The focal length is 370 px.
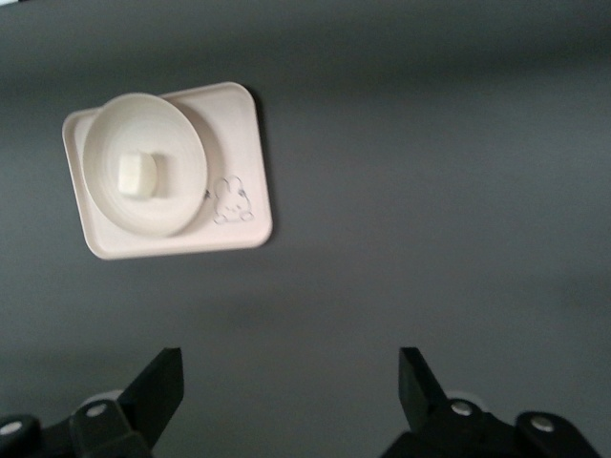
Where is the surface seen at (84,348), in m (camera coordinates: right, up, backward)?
(-0.370, -0.196, -0.607)

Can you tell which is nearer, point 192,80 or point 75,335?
point 192,80

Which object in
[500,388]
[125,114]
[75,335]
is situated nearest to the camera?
[500,388]

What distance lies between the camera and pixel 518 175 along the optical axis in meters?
0.432

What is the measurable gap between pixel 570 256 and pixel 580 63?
8.55 inches

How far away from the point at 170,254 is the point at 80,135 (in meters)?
0.223

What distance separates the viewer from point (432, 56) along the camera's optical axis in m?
0.430

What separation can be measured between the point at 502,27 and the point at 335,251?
12.78 inches

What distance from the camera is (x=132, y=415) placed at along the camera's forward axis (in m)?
0.114

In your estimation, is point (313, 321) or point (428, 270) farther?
point (313, 321)

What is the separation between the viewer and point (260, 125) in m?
0.484

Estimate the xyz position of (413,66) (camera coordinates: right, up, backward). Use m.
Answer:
(0.125, 0.195, -0.435)

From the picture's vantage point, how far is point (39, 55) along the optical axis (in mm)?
537

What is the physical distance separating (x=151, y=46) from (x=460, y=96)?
40.9 centimetres

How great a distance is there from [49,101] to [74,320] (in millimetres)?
344

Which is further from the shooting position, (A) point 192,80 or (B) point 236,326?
(B) point 236,326

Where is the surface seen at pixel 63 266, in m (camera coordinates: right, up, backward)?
(-0.393, -0.058, -0.588)

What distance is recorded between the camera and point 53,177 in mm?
565

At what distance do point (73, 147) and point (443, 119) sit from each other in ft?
1.727

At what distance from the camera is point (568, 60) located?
0.403 meters

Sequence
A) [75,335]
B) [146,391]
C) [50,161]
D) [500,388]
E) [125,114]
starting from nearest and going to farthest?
[146,391], [500,388], [125,114], [50,161], [75,335]

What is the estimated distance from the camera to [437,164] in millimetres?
448

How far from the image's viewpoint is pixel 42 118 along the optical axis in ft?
1.812
